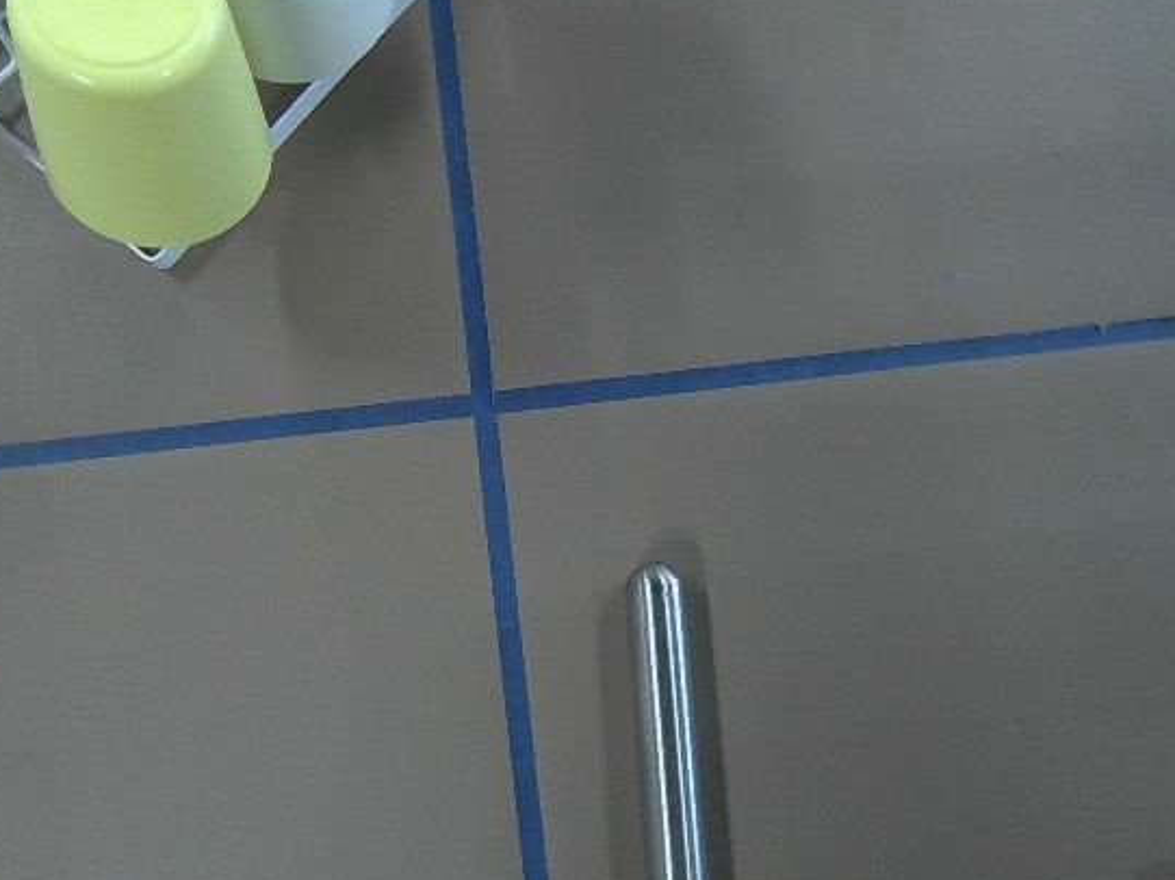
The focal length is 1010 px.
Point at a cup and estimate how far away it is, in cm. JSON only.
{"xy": [150, 126], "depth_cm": 29.0}
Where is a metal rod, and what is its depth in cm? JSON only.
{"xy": [675, 831], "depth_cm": 39.7}
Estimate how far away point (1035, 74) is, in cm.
43.7
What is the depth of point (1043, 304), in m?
0.430
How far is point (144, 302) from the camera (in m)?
0.425
